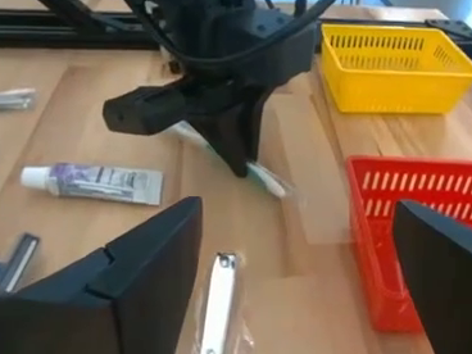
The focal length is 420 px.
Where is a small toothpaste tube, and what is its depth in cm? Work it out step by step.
Location: (112, 184)
Endpoints: (21, 175), (161, 188)
Size in pixels = sqrt((161 - 21)**2 + (188 - 175)**2) = 141 px
True size ~ 10.3 cm
Depth = focal length * true size / size in pixels = 420 * 10.3 / 141 = 30.7 cm
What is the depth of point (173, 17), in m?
0.277
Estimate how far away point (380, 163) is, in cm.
29.7
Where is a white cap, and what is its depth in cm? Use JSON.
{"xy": [35, 173], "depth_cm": 31.0}
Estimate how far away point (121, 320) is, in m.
0.061
